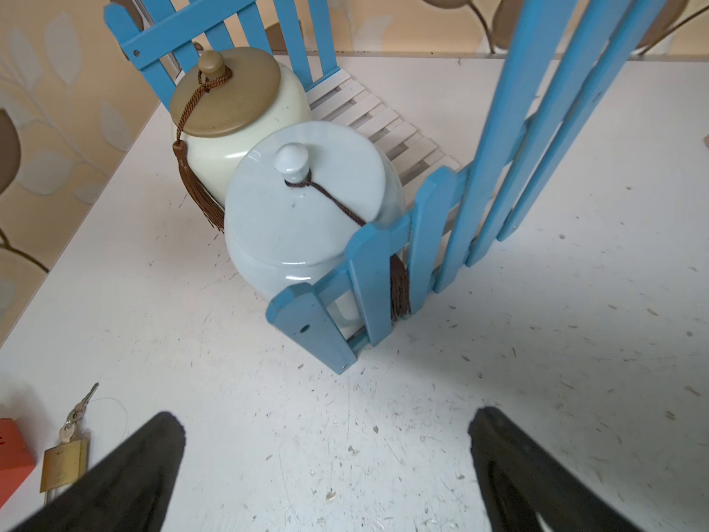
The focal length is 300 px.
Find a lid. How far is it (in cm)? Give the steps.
Location: (338, 155)
Opposite edges: (247, 252), (360, 134)
Size in the image = √((360 - 247)² + (252 - 134)²) = 163 px
Real size ≈ 9.8 cm
Distance from the camera = focal length · real size / size in the image = 300 · 9.8 / 163 = 18.0 cm
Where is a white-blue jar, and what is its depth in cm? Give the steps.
Location: (279, 267)
Opposite edges: (230, 256), (373, 145)
Size in the image = √((373 - 230)² + (256 - 145)²) = 181 px
Real size ≈ 10.8 cm
Distance from the camera = focal length · real size / size in the image = 300 · 10.8 / 181 = 17.9 cm
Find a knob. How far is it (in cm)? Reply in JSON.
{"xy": [292, 163], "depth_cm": 16.6}
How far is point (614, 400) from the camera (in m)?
0.215
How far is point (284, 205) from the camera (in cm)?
17.2
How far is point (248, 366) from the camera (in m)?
0.276
